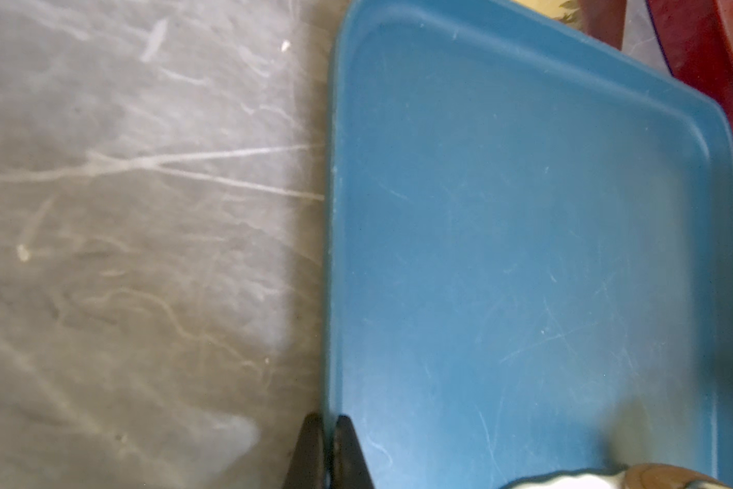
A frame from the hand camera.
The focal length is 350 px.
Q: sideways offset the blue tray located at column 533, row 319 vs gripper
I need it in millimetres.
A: 83 millimetres to the right, more or less.
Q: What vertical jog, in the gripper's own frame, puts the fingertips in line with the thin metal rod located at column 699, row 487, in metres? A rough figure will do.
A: It's 0.06 metres down in the gripper's frame.
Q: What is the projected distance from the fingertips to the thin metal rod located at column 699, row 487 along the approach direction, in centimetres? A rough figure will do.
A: Looks like 2 centimetres.
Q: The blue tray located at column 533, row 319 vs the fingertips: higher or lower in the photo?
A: In the photo, the blue tray located at column 533, row 319 appears higher than the fingertips.
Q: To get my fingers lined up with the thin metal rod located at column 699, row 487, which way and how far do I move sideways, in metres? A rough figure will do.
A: About 0.15 metres to the right.
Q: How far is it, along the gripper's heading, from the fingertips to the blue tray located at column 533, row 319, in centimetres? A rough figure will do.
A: Approx. 5 centimetres.
